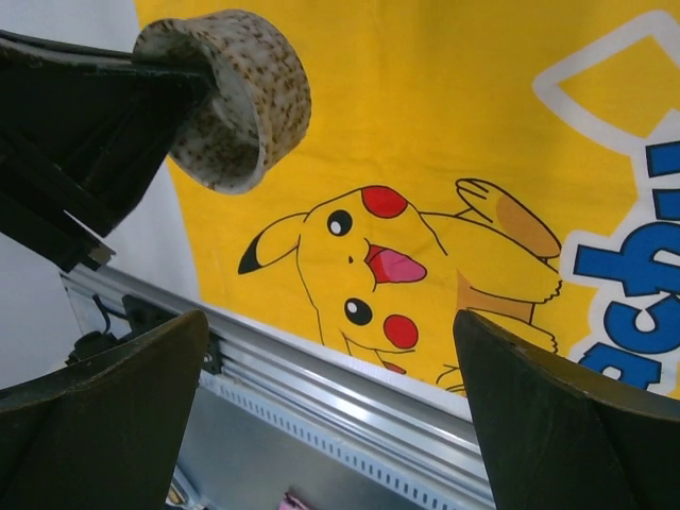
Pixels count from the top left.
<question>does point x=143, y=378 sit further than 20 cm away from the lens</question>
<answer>No</answer>
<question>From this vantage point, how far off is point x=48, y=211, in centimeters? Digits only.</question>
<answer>14.8</answer>
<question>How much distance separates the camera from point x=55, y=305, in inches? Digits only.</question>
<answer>30.0</answer>
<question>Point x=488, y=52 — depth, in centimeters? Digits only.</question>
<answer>23.9</answer>
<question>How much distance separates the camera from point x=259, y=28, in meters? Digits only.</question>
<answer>0.160</answer>
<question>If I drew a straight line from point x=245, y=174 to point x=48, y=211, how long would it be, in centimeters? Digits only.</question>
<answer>7.6</answer>
